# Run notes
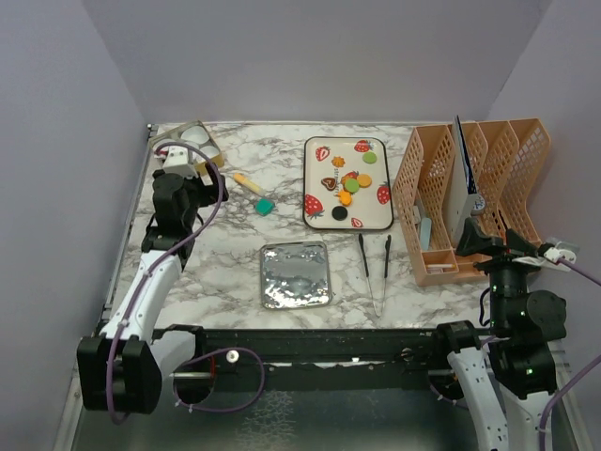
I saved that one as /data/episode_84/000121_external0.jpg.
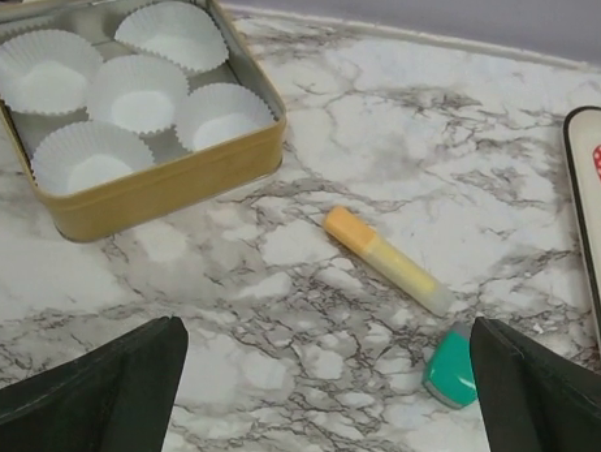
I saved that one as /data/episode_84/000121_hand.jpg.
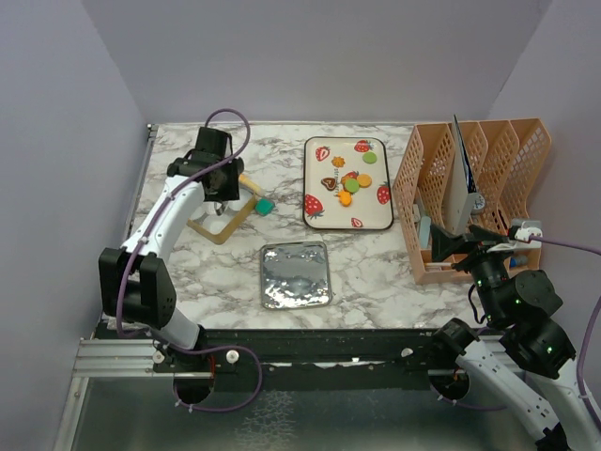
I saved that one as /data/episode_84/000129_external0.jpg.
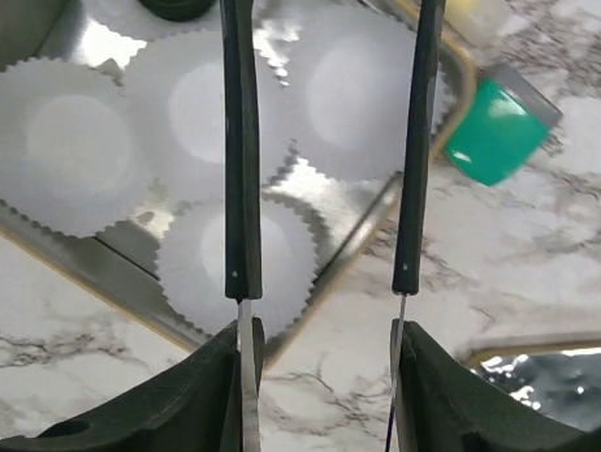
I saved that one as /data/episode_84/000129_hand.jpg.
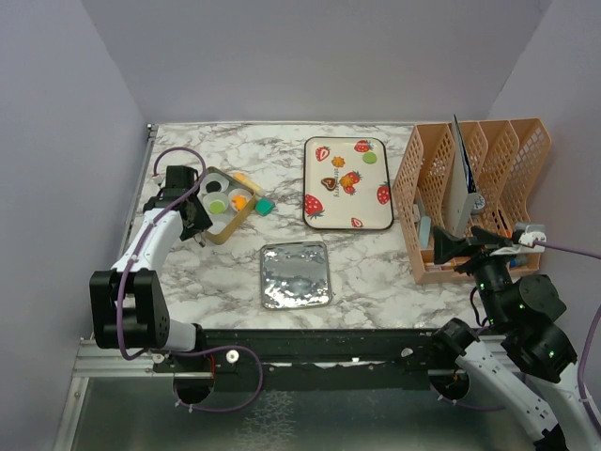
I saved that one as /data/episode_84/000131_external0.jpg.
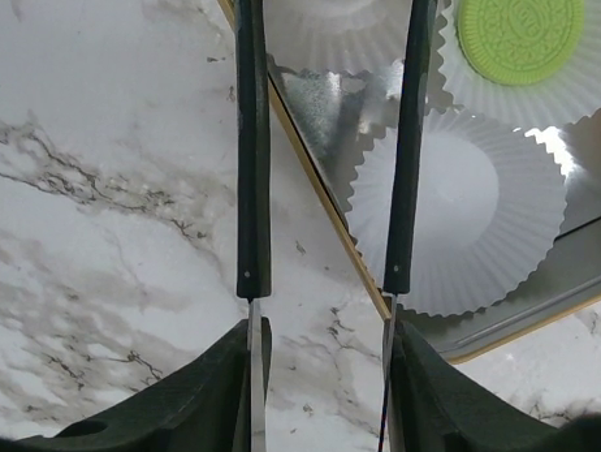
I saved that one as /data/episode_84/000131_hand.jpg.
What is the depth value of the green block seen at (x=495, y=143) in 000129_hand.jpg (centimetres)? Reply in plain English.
Looks like 25.1 centimeters.
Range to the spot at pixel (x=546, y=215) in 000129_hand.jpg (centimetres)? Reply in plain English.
Close to 27.8 centimeters.
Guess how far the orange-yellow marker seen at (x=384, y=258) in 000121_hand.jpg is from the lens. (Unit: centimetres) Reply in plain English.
38.5 centimeters.
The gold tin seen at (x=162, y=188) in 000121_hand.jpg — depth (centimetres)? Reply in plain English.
I'd estimate 37.8 centimeters.
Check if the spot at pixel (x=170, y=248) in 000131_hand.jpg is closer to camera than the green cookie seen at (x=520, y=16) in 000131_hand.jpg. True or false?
false
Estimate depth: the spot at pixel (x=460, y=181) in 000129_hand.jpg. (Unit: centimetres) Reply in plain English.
Its depth is about 27.7 centimeters.
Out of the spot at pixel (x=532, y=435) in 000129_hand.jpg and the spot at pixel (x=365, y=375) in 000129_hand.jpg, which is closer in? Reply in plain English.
It's the spot at pixel (x=532, y=435) in 000129_hand.jpg.
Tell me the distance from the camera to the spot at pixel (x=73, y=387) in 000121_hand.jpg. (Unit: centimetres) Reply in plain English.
Its depth is about 9.5 centimeters.
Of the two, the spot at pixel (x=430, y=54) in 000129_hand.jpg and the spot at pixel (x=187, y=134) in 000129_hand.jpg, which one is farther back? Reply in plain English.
The spot at pixel (x=187, y=134) in 000129_hand.jpg is deeper.
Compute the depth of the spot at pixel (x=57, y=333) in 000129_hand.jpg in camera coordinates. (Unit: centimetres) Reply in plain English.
Somewhere near 31.0 centimeters.
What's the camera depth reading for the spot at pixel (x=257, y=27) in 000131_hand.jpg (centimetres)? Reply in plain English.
Roughly 11.6 centimeters.
